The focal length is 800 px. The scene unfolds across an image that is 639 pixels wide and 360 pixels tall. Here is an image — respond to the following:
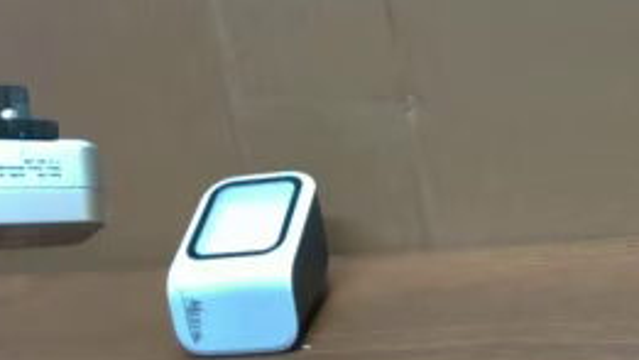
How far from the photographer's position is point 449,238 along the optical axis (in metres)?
0.638

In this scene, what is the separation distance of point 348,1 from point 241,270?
21.7 cm

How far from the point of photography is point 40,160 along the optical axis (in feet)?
0.722

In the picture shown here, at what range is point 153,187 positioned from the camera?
0.719 m

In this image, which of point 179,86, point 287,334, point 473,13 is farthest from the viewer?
point 179,86

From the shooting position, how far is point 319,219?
58.7cm

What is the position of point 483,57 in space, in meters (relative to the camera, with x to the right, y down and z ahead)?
(0.121, -0.089, 0.582)

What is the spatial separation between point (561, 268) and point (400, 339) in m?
0.139

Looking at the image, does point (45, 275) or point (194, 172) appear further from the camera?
point (45, 275)

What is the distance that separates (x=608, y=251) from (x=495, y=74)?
15.6 centimetres

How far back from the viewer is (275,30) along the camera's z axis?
2.071ft

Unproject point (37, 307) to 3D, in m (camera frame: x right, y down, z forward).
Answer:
(-0.234, 0.110, 0.703)

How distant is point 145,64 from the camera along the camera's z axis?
26.77 inches

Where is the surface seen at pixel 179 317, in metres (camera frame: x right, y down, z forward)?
(-0.091, 0.092, 0.541)

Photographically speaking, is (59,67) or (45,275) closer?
(59,67)

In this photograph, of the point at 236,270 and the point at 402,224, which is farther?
the point at 402,224

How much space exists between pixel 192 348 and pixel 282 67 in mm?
228

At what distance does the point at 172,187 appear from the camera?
2.335 feet

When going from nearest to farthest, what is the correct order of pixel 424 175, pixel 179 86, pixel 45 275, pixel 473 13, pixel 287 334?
pixel 287 334 < pixel 473 13 < pixel 424 175 < pixel 179 86 < pixel 45 275

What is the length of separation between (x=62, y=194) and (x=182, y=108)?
1.535ft

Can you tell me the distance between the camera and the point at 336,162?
65.1 centimetres

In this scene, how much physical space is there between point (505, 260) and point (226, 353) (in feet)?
0.718

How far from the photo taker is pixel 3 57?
72.4 centimetres
